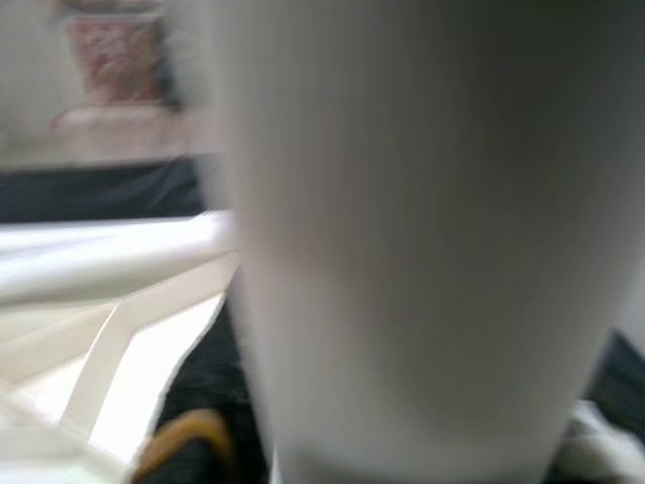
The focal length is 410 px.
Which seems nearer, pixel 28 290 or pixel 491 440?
pixel 491 440

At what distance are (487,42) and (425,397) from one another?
0.159 ft

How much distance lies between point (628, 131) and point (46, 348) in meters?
0.371

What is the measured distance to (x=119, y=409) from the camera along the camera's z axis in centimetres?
27.4

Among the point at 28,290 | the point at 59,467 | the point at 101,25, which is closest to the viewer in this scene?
the point at 59,467

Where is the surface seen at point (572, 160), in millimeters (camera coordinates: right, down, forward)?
(29, -9, 47)

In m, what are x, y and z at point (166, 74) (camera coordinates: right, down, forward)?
(-0.366, -0.386, 0.942)

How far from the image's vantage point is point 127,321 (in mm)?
329

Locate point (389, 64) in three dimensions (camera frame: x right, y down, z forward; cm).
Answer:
(0.7, -1.9, 4.4)

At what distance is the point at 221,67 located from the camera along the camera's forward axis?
0.168 ft

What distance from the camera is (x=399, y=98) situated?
0.148 feet

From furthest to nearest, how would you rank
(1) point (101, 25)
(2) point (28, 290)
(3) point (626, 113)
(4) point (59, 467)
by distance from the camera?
(1) point (101, 25)
(2) point (28, 290)
(4) point (59, 467)
(3) point (626, 113)

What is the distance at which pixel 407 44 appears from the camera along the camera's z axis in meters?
0.043

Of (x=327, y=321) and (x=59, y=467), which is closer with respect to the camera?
(x=327, y=321)

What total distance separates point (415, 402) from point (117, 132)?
1111mm

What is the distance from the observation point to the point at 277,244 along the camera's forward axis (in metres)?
0.058

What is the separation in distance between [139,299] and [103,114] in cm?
82.3

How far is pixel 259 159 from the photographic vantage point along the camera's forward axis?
54mm

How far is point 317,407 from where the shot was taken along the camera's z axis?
0.067 meters

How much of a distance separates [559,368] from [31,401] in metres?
0.335

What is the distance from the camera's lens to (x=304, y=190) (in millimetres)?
52

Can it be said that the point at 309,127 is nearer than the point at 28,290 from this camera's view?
Yes
